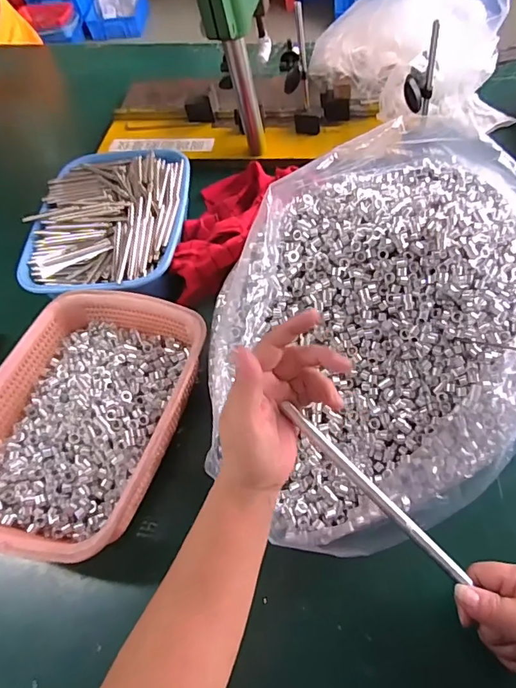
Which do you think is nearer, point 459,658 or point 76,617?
point 459,658

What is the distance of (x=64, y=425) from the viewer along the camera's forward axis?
0.530 meters

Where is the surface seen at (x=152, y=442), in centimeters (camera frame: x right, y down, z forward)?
(-10.3, 10.1, 48.0)

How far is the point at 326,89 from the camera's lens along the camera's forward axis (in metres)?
0.778

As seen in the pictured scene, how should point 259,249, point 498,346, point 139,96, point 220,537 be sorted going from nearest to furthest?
point 220,537, point 498,346, point 259,249, point 139,96

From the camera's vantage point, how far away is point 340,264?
0.503m

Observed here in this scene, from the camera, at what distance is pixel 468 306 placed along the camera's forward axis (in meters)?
0.460

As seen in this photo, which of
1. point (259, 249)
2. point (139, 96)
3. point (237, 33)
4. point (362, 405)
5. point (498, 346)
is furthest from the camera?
point (139, 96)

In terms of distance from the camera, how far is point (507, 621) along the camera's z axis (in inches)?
12.80

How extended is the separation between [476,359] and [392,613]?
25.7 centimetres

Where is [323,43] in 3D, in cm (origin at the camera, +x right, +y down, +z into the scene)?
(12.1, -52.9, 80.3)

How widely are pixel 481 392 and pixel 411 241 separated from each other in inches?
6.93

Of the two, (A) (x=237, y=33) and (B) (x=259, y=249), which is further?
(A) (x=237, y=33)

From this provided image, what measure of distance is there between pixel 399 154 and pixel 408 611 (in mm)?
540

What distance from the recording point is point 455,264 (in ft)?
1.530

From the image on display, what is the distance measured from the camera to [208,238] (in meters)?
0.648

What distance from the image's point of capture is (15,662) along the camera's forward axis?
1.467ft

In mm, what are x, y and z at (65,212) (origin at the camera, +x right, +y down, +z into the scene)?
(-262, -183, 678)

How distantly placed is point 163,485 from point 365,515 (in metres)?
0.228

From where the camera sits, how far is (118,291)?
0.589 metres

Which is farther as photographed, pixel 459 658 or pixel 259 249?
pixel 259 249

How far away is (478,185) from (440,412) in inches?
12.74

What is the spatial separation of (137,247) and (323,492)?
0.398m
